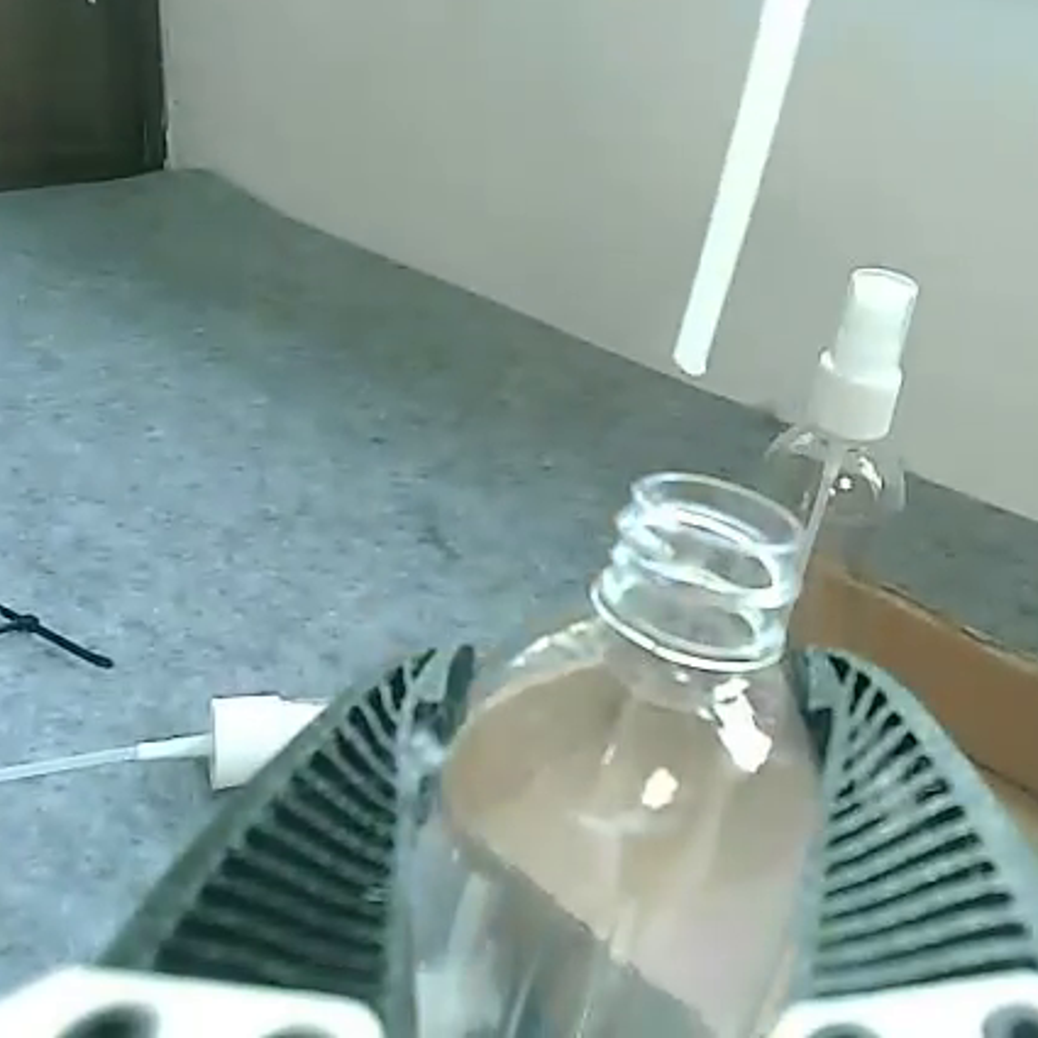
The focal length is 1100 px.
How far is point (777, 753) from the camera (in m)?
0.109
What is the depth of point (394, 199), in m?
0.624
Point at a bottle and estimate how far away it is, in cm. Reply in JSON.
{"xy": [619, 848], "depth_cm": 10.6}
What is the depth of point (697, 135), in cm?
50.7
